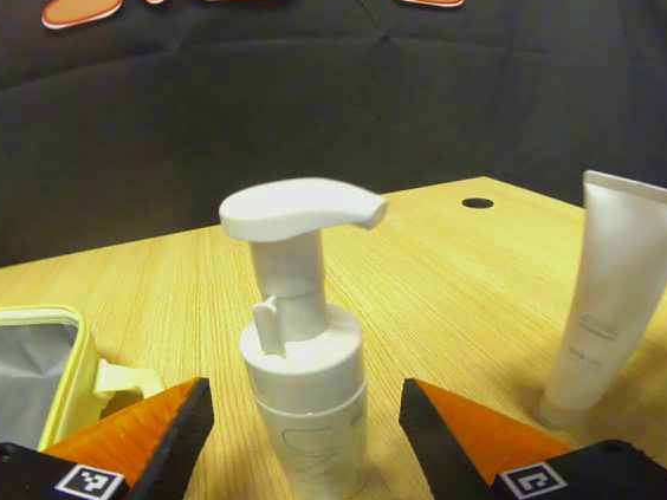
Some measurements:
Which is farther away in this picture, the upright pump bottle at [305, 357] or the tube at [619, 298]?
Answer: The tube, by depth.
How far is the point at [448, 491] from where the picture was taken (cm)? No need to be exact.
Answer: The camera is 9 cm from the point at [448, 491].
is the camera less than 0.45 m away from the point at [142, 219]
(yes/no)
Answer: No
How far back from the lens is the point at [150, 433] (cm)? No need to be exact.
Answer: Looks like 10 cm.
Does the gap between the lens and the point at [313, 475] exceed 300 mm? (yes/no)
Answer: No
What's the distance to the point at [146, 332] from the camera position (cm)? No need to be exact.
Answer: The camera is 34 cm from the point at [146, 332].
